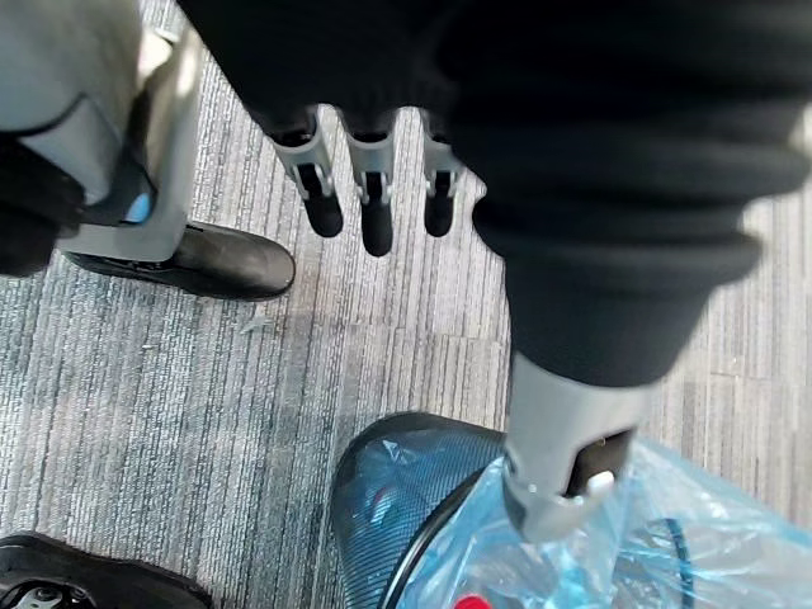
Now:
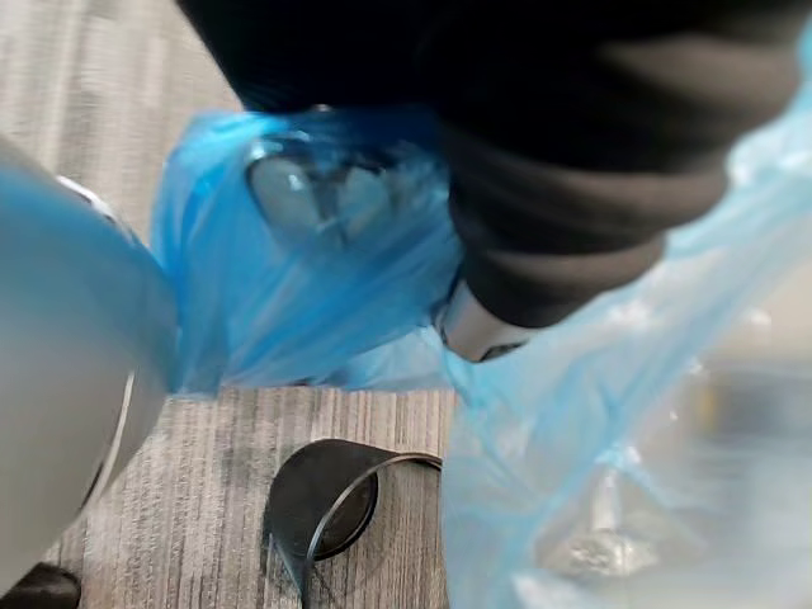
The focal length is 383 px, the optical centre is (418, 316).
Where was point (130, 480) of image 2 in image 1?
[128, 450]
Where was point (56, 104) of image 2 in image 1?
out of view
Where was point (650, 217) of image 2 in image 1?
on the gripper
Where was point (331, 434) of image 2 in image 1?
[422, 408]
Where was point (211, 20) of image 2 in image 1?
on the gripper
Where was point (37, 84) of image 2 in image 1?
out of view
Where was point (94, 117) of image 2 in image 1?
out of view
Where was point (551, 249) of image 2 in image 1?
on the gripper
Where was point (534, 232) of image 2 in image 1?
on the gripper
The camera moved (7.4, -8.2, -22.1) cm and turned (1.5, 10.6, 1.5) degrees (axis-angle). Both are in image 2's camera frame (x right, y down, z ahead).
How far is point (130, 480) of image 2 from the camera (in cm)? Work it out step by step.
Same point in image 1: (128, 450)
Lens distortion: small
With the camera's turn undone = (128, 450) rotated by (-1.5, -10.6, -1.5) degrees = (-3, 498)
Parallax in x = -3 - 130 = -133 px
Pixels from centre = -3 - 418 = -421 px
Depth = (focal length × move right - pixels from centre × move ahead) / parallax = (383 × 7.4 - (-421) × (-22.1)) / (-133) = (2834.2 - 9304.1) / (-133) = -6469.9 / (-133) = 48.6 cm
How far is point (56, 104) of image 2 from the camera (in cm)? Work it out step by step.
Same point in image 1: out of view, so can't triangulate
Estimated depth ≈ 46.4 cm
